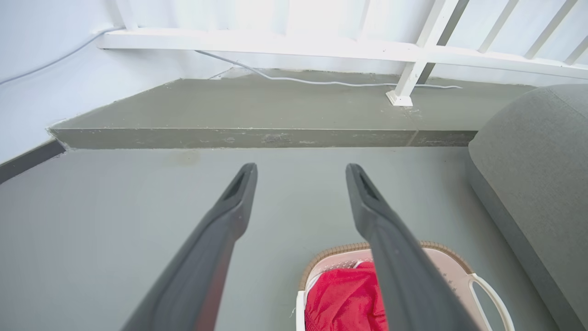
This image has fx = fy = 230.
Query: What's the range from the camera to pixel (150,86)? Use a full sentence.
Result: Seen from the camera, pixel (150,86) lies at a depth of 688 mm.
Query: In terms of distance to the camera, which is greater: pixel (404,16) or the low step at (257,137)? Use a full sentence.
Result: Checking pixel (404,16) against the low step at (257,137), the farther from the camera turns out to be pixel (404,16).
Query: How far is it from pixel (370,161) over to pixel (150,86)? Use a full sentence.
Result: Measured in 3D, the distance from pixel (370,161) to pixel (150,86) is 711 mm.
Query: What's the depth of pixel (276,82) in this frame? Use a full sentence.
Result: Pixel (276,82) lies at roughly 779 mm from the camera.
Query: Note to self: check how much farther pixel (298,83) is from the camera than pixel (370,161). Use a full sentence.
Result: Relative to pixel (370,161), pixel (298,83) is further back by 117 mm.
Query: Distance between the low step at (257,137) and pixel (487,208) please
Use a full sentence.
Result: The actual distance between the low step at (257,137) and pixel (487,208) is close to 622 mm.
